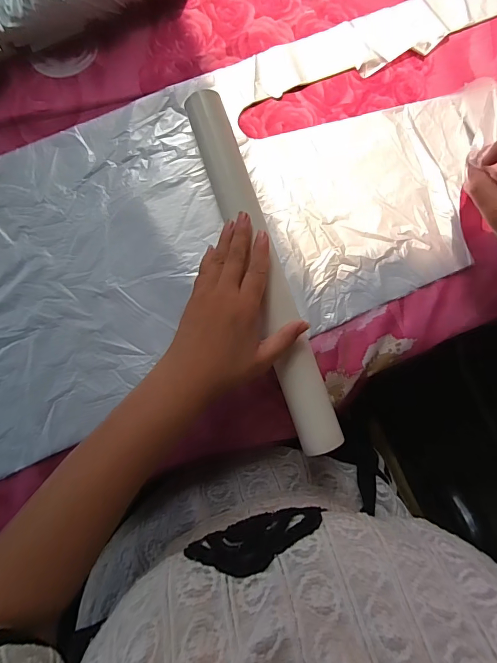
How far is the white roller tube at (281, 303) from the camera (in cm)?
37.3
